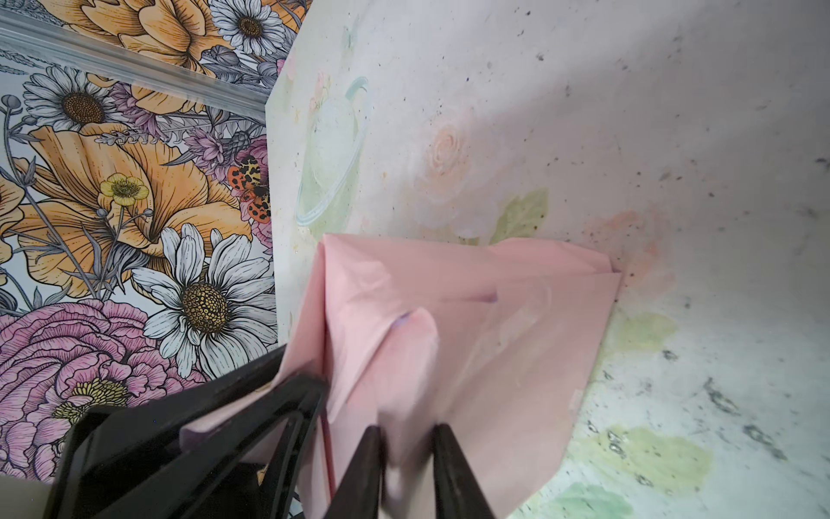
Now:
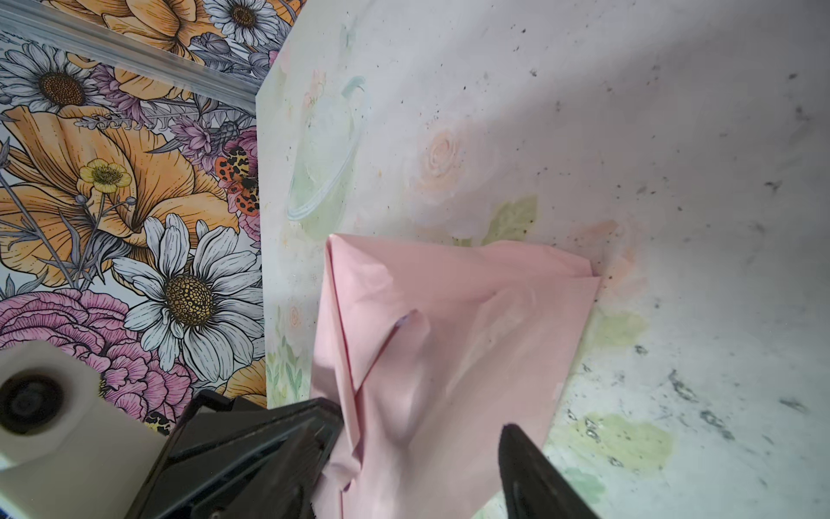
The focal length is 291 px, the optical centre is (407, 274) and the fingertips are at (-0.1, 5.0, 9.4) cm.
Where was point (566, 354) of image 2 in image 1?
[584, 360]
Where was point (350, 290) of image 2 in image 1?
[342, 289]
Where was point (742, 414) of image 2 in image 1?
[796, 430]
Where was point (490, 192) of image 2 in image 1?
[497, 187]
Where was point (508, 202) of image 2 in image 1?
[517, 197]
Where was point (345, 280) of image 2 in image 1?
[337, 279]
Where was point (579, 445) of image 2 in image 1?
[601, 461]
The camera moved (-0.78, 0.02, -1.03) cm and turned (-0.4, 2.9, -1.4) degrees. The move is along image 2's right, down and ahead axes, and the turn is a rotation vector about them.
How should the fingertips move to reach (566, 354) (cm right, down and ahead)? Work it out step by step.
In image 1: (584, 360)
Lens distortion: small
Corrected for the turn = (584, 360) rotated by (0.4, -2.9, 1.4) degrees = (562, 359)
Parallax in y = 359 - 354 = 5 px, too small to triangulate
Estimated depth ≈ 17.0 cm
Right of the camera ≈ 9.3 cm
Down from the camera ≈ 4.4 cm
Offset = (right, down, depth) - fingertips = (9.3, 4.4, 17.0) - (-0.1, 5.0, 9.4) = (9.4, -0.6, 7.6) cm
If I closed now, would that point be between the fingertips? no
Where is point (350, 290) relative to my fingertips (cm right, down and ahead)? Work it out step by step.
In image 1: (342, 289)
Lens distortion: small
Corrected for the turn = (342, 289) rotated by (0.4, -2.9, 1.4) degrees = (326, 285)
Parallax in x = 326 - 350 = -24 px
Pixels from centre = 326 - 407 = -81 px
Depth = (focal length · move right - pixels from centre · move ahead) / parallax = (291 · (-0.78) - (-81) · (-1.03)) / (-24) = (-226.98 - 83.43) / (-24) = -310.41 / (-24) = 12.9 cm
Right of the camera = (x - centre x) · depth / focal length = (350 - 407) · 12.9 / 291 = -2.5 cm
Down from the camera = (y - centre y) · depth / focal length = (290 - 274) · 12.9 / 291 = 0.7 cm
Offset = (right, down, depth) - fingertips = (-2.5, 0.7, 12.9) - (-0.1, 5.0, 9.4) = (-2.4, -4.3, 3.5) cm
If I closed now, would that point be between the fingertips? no
